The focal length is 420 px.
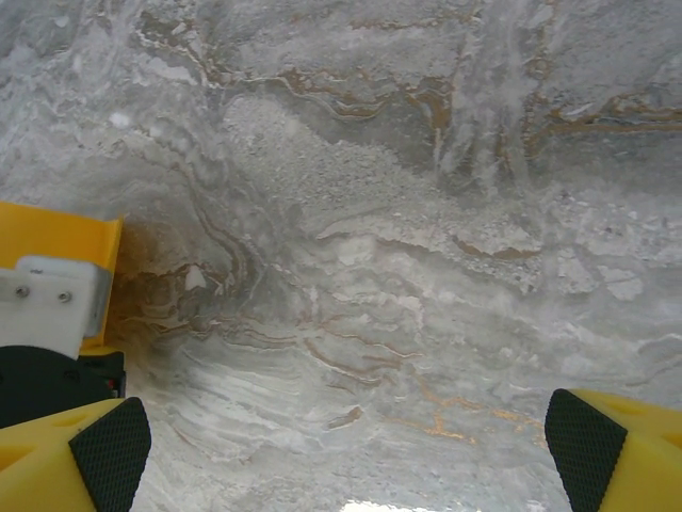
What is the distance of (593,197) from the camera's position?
175 millimetres

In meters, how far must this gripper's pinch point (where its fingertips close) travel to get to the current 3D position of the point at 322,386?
0.149

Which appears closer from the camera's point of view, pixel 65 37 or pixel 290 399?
pixel 290 399

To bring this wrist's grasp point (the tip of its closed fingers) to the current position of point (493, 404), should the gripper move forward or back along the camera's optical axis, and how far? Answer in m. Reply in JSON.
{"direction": "forward", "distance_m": 0.095}

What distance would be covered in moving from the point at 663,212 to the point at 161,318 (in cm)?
31.2

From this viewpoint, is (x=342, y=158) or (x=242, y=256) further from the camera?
(x=242, y=256)

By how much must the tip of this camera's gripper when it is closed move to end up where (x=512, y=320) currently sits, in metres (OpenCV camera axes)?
(0.076, -0.006, 0.094)

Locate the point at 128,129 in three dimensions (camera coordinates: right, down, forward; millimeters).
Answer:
(-186, -110, 358)

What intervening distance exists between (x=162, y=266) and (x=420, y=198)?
0.692 feet

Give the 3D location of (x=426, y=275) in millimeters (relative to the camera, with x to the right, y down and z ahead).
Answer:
(42, 10, 210)

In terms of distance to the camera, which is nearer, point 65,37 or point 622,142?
point 622,142

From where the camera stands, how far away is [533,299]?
0.183 metres

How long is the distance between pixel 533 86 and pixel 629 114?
0.041 meters

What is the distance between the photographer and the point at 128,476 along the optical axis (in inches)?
3.40

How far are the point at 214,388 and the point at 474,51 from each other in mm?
256

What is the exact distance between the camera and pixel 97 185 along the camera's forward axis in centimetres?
37.7

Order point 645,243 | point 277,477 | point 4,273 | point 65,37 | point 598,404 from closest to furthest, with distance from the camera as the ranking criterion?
1. point 598,404
2. point 645,243
3. point 4,273
4. point 277,477
5. point 65,37

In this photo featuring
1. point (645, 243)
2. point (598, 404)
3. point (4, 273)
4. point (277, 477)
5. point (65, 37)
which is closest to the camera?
point (598, 404)

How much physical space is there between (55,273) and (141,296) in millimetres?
119

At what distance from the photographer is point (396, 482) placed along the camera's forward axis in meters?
0.209

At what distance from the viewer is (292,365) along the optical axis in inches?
9.79

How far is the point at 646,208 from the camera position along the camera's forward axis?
0.540 feet

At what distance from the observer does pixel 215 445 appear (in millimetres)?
276

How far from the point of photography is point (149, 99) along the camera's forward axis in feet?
1.134

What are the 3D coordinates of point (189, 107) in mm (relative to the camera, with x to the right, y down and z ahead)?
(-118, -115, 318)

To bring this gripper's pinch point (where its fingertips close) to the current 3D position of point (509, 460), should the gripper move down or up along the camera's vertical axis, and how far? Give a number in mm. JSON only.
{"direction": "down", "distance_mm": 55}

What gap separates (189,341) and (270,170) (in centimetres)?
13.6
